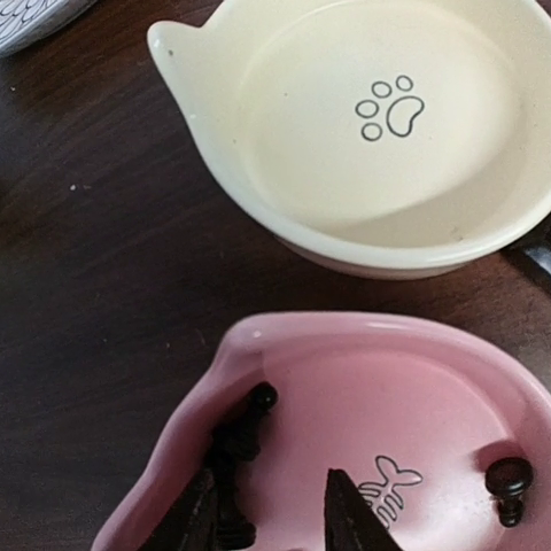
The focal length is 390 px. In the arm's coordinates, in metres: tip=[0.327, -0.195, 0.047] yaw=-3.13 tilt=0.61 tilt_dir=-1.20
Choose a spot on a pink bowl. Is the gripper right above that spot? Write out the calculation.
Pink bowl: pixel (411, 404)
Going straight down, the gripper lands at: (291, 458)
Offset right in the image ≈ 0.039 m
Offset up in the image ≈ 0.020 m
Image right, in the arm's axes = (cos(yaw), sin(yaw)) = (cos(-3.13), sin(-3.13)) = (-1.000, -0.012)
Image up, in the arm's axes = (-sin(yaw), cos(yaw)) = (0.012, -1.000)
Move = offset right × image right + offset up × image up = 0.039 × (-1.000, -0.012) + 0.020 × (0.012, -1.000) = (-0.039, -0.020) m
New position = tip + move = (0.327, -0.195) + (-0.039, -0.020) = (0.288, -0.215) m
Length of the move = √((-0.039)² + (-0.020)²) = 0.044 m
Lined up (within 0.02 m)? 0.044 ≥ 0.02, so no
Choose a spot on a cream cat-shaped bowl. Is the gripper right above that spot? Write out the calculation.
Cream cat-shaped bowl: pixel (396, 137)
Going straight down, the gripper lands at: (291, 458)
Offset right in the image ≈ 0.038 m
Offset up in the image ≈ 0.108 m
Image right, in the arm's axes = (cos(yaw), sin(yaw)) = (cos(-3.13), sin(-3.13)) = (-1.000, -0.012)
Image up, in the arm's axes = (-sin(yaw), cos(yaw)) = (0.012, -1.000)
Move = offset right × image right + offset up × image up = 0.038 × (-1.000, -0.012) + 0.108 × (0.012, -1.000) = (-0.037, -0.108) m
New position = tip + move = (0.327, -0.195) + (-0.037, -0.108) = (0.290, -0.303) m
Length of the move = √((-0.037)² + (-0.108)²) = 0.114 m
Lined up (within 0.02 m)? 0.114 ≥ 0.02, so no
